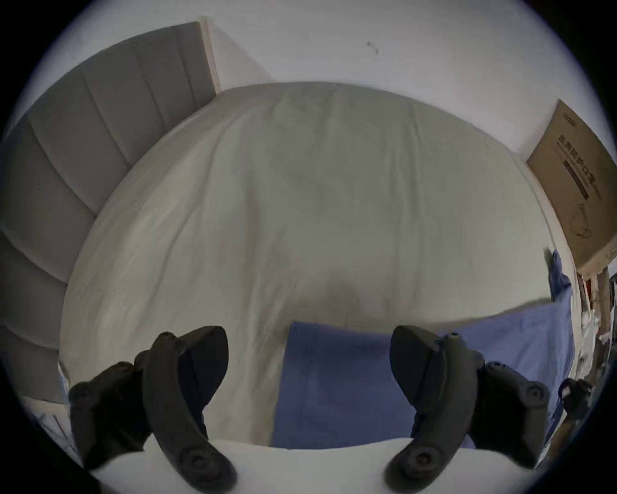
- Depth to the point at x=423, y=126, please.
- 0.298 m
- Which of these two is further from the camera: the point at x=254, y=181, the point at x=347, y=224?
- The point at x=254, y=181
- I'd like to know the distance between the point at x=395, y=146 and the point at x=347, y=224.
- 0.187 m
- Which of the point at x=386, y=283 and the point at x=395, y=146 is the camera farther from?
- The point at x=395, y=146
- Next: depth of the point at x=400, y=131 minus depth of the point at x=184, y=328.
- 0.149 m
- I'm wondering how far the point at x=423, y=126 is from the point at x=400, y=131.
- 0.101 m
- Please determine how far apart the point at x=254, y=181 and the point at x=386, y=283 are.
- 0.177 m
